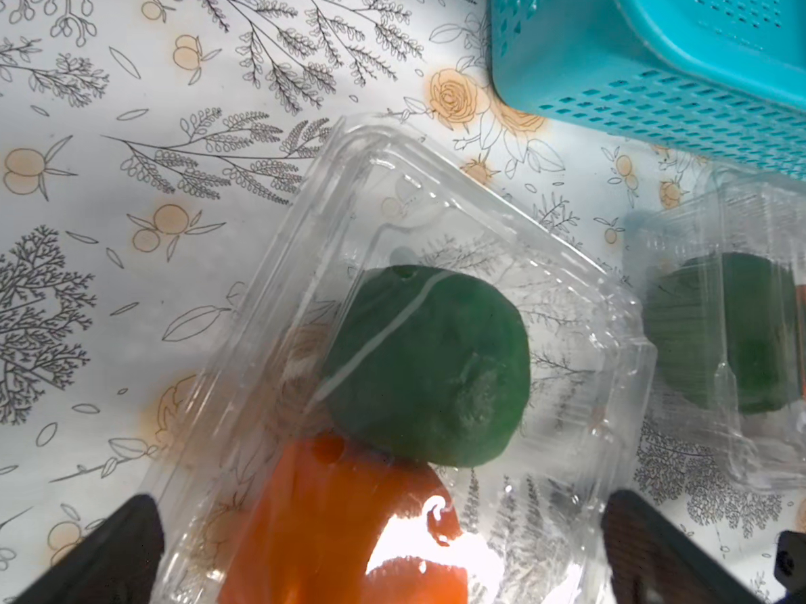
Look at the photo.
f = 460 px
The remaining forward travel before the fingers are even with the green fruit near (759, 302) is 11.8 centimeters.
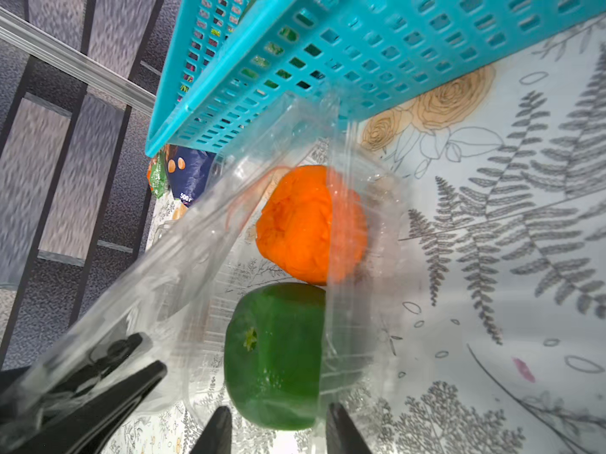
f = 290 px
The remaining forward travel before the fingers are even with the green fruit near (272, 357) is 2.8 centimeters.
